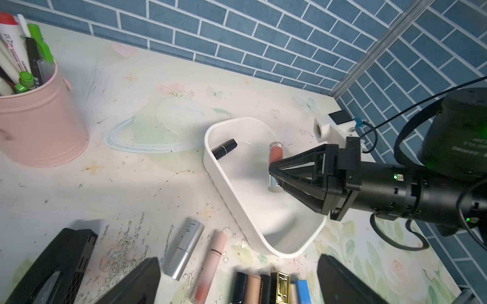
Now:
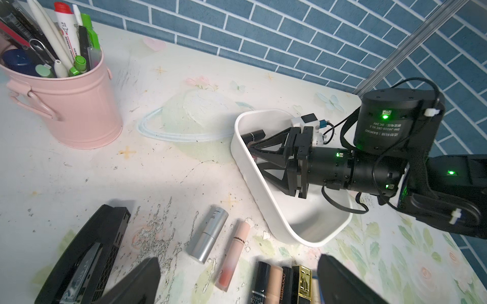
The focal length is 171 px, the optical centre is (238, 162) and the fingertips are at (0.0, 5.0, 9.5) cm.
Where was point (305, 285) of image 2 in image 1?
[282, 291]
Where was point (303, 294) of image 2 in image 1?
[281, 300]
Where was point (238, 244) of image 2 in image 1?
[215, 256]
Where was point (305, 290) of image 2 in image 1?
[282, 296]
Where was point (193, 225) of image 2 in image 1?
[168, 240]
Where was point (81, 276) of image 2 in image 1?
out of view
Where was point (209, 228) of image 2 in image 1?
[184, 243]
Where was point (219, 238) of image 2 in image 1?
[195, 252]
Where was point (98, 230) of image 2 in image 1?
[58, 257]
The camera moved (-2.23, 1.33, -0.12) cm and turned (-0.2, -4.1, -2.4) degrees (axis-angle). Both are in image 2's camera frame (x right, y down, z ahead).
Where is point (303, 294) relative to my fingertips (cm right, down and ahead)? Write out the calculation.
In image 1: (281, 300)
Lens distortion: small
Without the rotation = (281, 300) rotated by (0.2, 4.1, 2.4) degrees = (288, 304)
Parallax in x = 288 - 303 = -15 px
Pixels from centre = 288 - 238 = 50 px
Depth = (focal length · move right - pixels from centre · move ahead) / parallax = (171 · (-2.23) - 50 · (-0.12)) / (-15) = (-381.33 - (-6)) / (-15) = -375.33 / (-15) = 25.0 cm
Right of the camera ≈ 9.7 cm
Down from the camera ≈ 18.1 cm
Offset = (right, down, depth) - fingertips = (9.7, 18.1, 25.0) - (0.0, 5.0, 9.5) = (9.7, 13.1, 15.5) cm
Between the fingers? no
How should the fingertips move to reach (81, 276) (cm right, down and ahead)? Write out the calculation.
In image 1: out of view, so can't triangulate
Estimated depth ≈ 17.5 cm
Right of the camera ≈ -16.1 cm
Down from the camera ≈ 10.9 cm
Offset = (right, down, depth) - fingertips = (-16.1, 10.9, 17.5) - (0.0, 5.0, 9.5) = (-16.1, 5.9, 8.0) cm
Between the fingers? no
